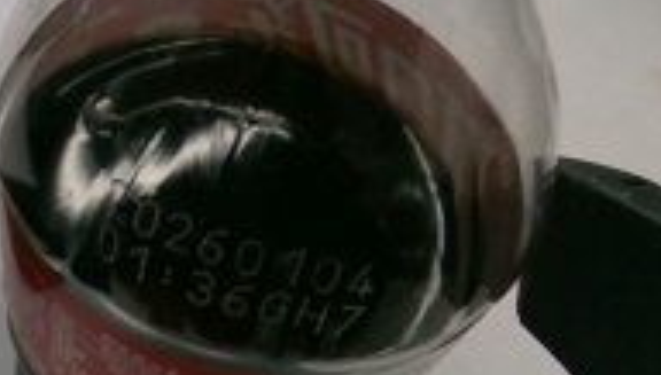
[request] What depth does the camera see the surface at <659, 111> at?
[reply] Roughly 0.272 m from the viewpoint.
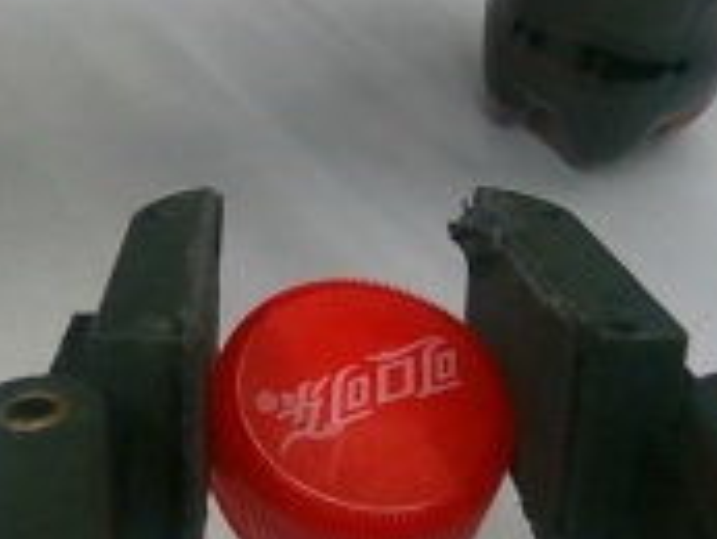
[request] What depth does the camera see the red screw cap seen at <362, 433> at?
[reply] Roughly 0.082 m from the viewpoint.
